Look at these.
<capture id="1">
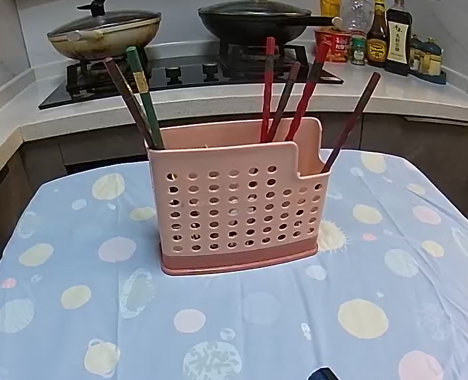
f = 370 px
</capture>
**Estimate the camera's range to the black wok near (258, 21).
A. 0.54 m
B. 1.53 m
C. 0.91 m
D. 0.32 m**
C

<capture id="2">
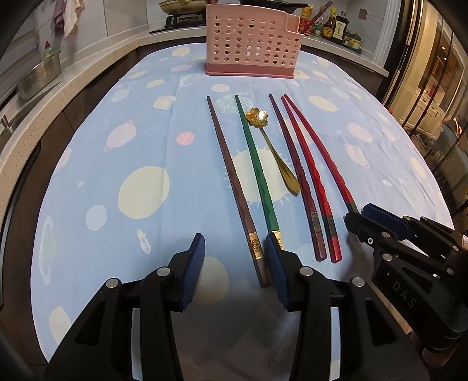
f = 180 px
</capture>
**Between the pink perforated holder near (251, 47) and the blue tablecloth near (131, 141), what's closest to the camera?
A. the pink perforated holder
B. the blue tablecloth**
B

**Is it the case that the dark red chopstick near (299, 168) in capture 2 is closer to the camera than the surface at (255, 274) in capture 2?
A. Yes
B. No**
B

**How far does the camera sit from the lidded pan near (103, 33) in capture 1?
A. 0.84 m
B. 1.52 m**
A

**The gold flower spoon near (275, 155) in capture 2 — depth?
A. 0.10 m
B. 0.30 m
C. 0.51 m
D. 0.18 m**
D

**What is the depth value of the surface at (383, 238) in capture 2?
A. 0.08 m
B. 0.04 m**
A

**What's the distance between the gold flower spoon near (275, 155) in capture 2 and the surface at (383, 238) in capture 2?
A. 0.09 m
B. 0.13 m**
B

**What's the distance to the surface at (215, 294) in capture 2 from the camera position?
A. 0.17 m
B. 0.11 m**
B

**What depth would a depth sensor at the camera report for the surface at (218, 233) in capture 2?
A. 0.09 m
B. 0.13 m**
B

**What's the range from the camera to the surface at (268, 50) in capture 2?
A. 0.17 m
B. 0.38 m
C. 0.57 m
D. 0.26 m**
D

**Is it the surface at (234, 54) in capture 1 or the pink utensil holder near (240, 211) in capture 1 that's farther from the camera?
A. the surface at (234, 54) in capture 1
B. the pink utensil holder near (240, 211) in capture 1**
A

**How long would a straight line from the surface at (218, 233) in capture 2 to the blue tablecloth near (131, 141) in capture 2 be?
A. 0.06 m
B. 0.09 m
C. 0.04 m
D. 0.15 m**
D

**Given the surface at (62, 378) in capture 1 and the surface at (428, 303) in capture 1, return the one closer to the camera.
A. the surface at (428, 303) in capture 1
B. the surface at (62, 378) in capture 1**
B

